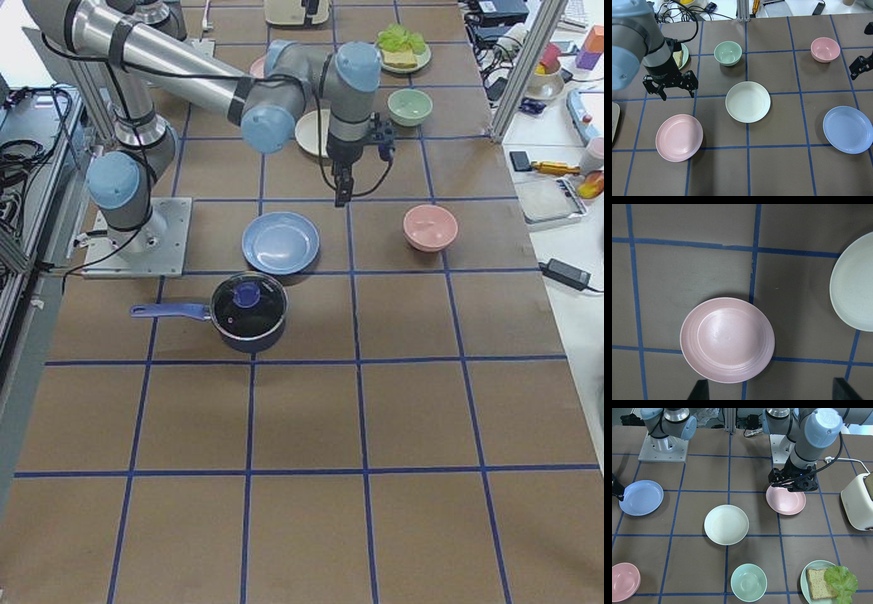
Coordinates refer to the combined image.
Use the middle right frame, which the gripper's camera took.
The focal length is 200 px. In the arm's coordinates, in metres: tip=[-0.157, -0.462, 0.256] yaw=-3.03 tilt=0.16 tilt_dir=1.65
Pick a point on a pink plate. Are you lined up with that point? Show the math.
Pink plate: pixel (727, 340)
Where the gripper would land: (760, 300)
Error right in the picture: about -0.077 m
Error up in the picture: about -0.090 m
Picture right, in the arm's axes = (cos(yaw), sin(yaw)) = (cos(-3.03), sin(-3.03)) = (-0.994, -0.111)
Picture up, in the arm's axes = (-sin(yaw), cos(yaw)) = (0.111, -0.994)
Move = error right * picture right + error up * picture up = -0.077 * (-0.994, -0.111) + (-0.090) * (0.111, -0.994) = (0.067, 0.098) m
New position = tip + move = (-0.157, -0.462) + (0.067, 0.098) = (-0.090, -0.364) m
Distance to move = sqrt(0.067^2 + 0.098^2) = 0.119 m
Lined up (within 0.02 m)? 0.119 >= 0.02, so no
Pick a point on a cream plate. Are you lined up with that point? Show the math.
Cream plate: pixel (864, 281)
Where the gripper would land: (760, 300)
Error right in the picture: about 0.212 m
Error up in the picture: about 0.038 m
Picture right, in the arm's axes = (cos(yaw), sin(yaw)) = (cos(-3.03), sin(-3.03)) = (-0.994, -0.111)
Picture up, in the arm's axes = (-sin(yaw), cos(yaw)) = (0.111, -0.994)
Move = error right * picture right + error up * picture up = 0.212 * (-0.994, -0.111) + 0.038 * (0.111, -0.994) = (-0.207, -0.061) m
New position = tip + move = (-0.157, -0.462) + (-0.207, -0.061) = (-0.364, -0.523) m
Distance to move = sqrt((-0.207)^2 + (-0.061)^2) = 0.216 m
Lined up (within 0.02 m)? 0.216 >= 0.02, so no
